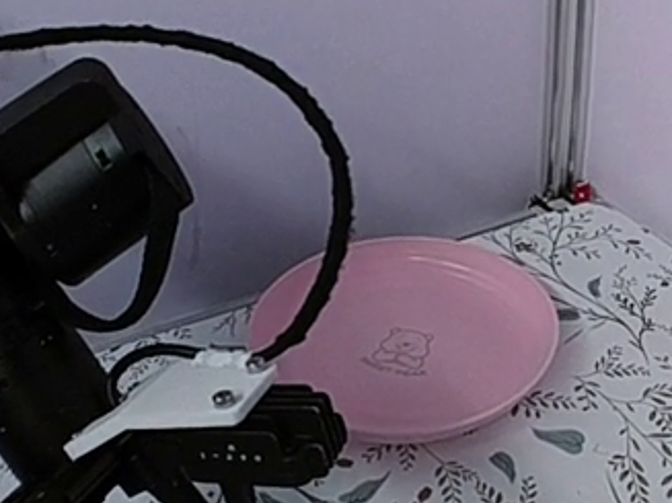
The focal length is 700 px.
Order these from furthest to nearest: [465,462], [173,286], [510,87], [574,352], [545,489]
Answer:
[510,87] → [173,286] → [574,352] → [465,462] → [545,489]

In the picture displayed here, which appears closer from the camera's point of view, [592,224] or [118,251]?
[118,251]

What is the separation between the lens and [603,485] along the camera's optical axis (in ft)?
1.126

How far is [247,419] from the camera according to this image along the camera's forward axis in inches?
8.57

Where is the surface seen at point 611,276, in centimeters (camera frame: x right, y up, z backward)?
(20.9, -1.8, -50.5)

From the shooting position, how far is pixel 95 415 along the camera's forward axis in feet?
0.822

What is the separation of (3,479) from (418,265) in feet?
1.051

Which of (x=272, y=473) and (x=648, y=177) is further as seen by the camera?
(x=648, y=177)

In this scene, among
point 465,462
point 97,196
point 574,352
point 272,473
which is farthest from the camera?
point 574,352

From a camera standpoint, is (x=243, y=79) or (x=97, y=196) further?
(x=243, y=79)

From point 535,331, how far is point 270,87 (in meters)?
0.263

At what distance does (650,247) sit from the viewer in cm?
53.2

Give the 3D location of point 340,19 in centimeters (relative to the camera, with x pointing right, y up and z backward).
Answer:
(0.1, 17.7, -51.6)

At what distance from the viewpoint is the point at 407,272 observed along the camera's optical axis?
50.4 centimetres

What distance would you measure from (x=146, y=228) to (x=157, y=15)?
10.43 inches

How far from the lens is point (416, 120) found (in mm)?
582

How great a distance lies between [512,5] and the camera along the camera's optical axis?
1.858 feet

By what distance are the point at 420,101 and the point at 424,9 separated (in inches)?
3.11

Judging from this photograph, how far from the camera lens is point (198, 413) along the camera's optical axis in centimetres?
21.8

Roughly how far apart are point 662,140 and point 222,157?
1.171ft

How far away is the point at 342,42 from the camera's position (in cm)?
52.6

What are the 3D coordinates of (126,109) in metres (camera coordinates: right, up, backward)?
(-0.076, 0.051, -0.243)

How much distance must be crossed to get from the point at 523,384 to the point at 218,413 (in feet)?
0.758
